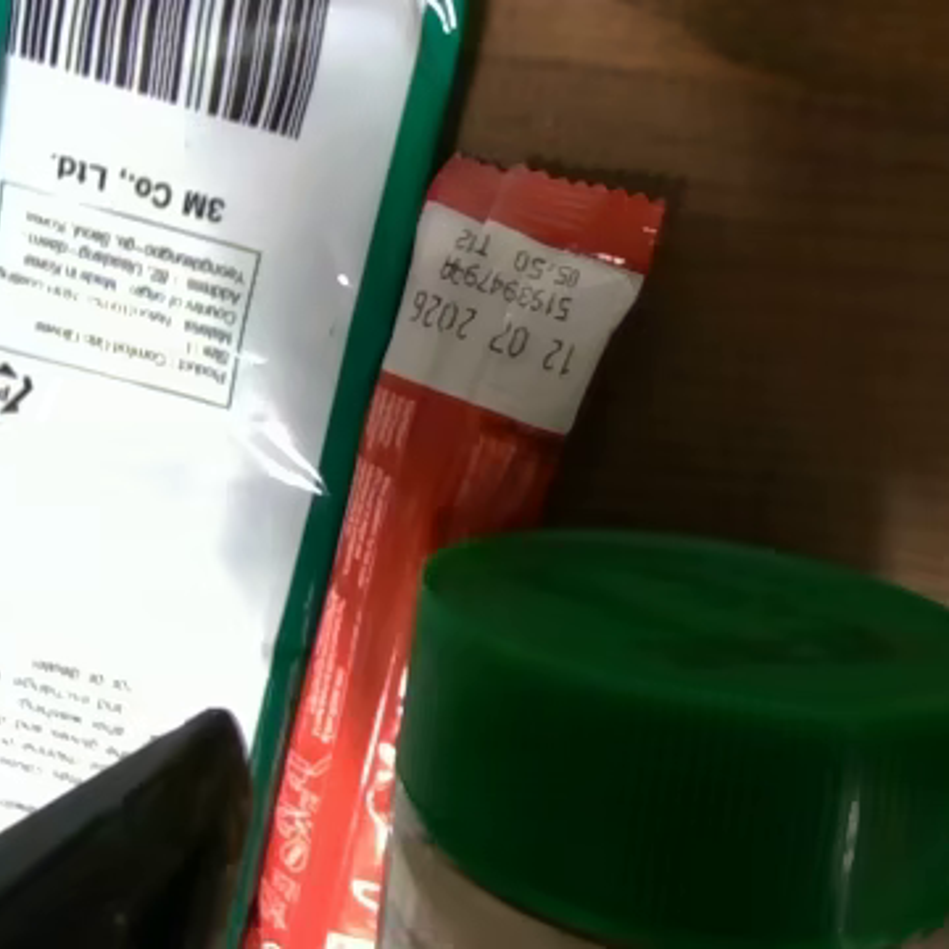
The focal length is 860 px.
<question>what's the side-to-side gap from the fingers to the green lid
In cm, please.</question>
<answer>right: 0.8</answer>
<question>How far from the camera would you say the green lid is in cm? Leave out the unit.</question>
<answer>6.9</answer>
